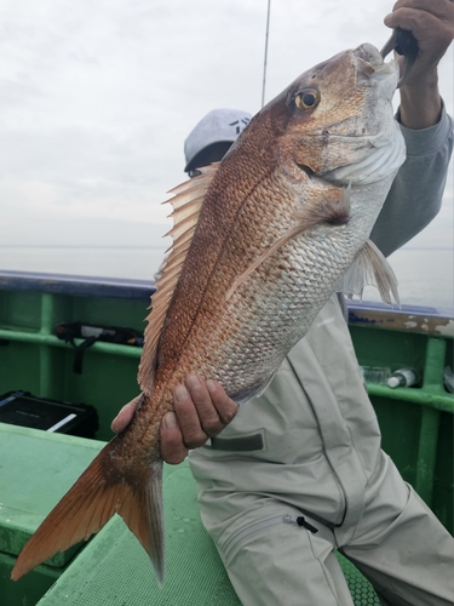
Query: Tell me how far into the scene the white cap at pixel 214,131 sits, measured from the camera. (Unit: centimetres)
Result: 133.7 cm from the camera.
